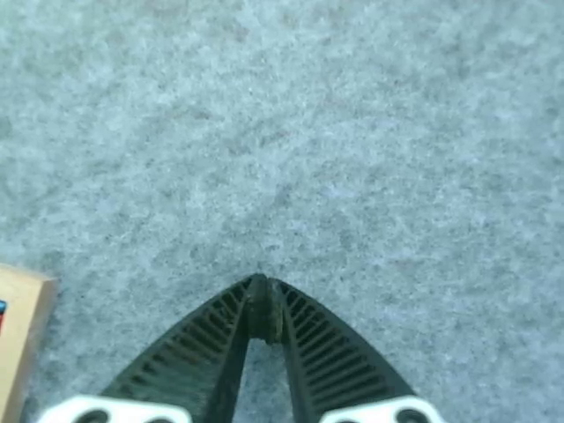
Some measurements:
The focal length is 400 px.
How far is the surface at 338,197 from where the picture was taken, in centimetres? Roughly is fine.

13 centimetres.

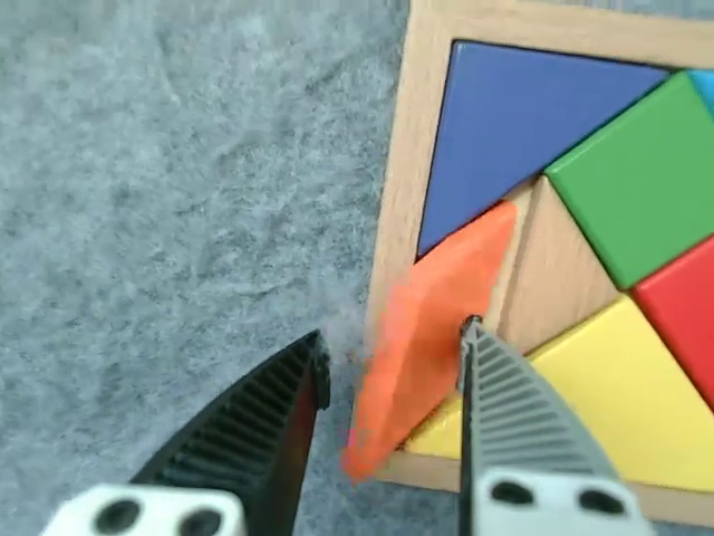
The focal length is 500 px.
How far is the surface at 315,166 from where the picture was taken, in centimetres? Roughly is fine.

13 centimetres.

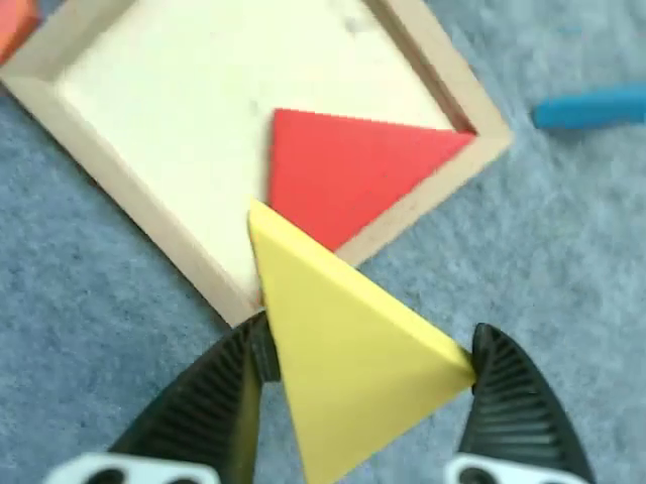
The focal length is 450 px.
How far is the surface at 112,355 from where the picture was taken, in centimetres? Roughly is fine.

17 centimetres.

